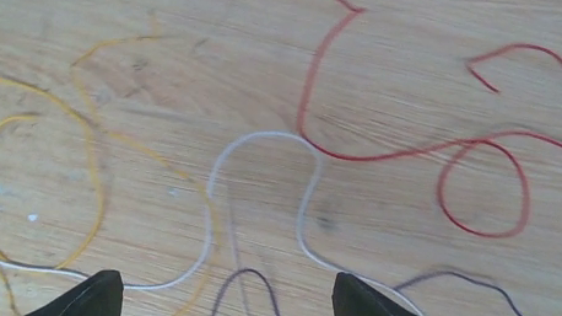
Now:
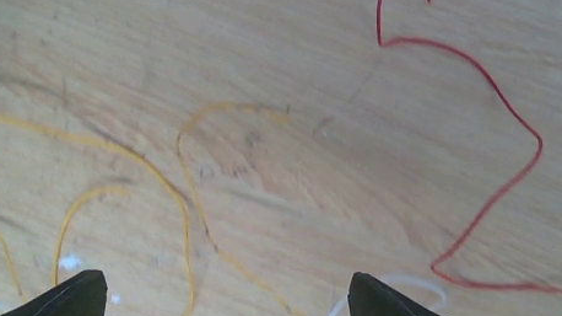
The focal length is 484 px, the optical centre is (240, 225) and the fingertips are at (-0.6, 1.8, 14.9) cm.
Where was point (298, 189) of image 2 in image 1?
[186, 101]
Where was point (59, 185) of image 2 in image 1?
out of view
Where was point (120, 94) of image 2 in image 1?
[23, 44]
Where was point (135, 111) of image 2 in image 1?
[37, 56]
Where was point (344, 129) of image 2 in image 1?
[217, 47]
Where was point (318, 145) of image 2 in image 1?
[197, 62]
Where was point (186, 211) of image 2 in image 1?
[89, 131]
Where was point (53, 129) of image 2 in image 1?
out of view
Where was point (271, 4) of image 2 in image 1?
out of view
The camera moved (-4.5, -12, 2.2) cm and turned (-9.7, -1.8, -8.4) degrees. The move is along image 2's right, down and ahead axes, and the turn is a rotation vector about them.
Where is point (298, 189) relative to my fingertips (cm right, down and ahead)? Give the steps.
Match in image 1: (186, 101)
Lens distortion: small
With the camera's turn undone = (186, 101) rotated by (9.7, 1.8, 8.4) degrees = (224, 4)
Shift in y = 4 - 189 = -185 px
Pixels from centre = 4 - 225 = -221 px
Depth = (focal length * move down - pixels from centre * move ahead) / shift = (484 * (-12) - (-221) * 2.2) / (-185) = (-5808 - (-486.2)) / (-185) = -5321.8 / (-185) = 28.8 cm
Right of the camera = (x - centre x) * depth / focal length = (298 - 240) * 28.8 / 484 = 3.5 cm
Down from the camera = (y - centre y) * depth / focal length = (189 - 225) * 28.8 / 484 = -2.1 cm
Offset = (right, down, depth) - fingertips = (3.5, -2.1, 28.8) - (-0.6, 1.8, 14.9) = (4.1, -3.9, 13.9) cm
Between the fingers? no
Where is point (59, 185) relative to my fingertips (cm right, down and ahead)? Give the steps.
Match in image 1: out of view, so can't triangulate
Estimated depth ~ 28.4 cm
Right of the camera = (x - centre x) * depth / focal length = (59 - 240) * 28.4 / 484 = -10.6 cm
Down from the camera = (y - centre y) * depth / focal length = (185 - 225) * 28.4 / 484 = -2.3 cm
Offset = (right, down, depth) - fingertips = (-10.6, -2.3, 28.4) - (-0.6, 1.8, 14.9) = (-10.0, -4.1, 13.5) cm
Between the fingers? no
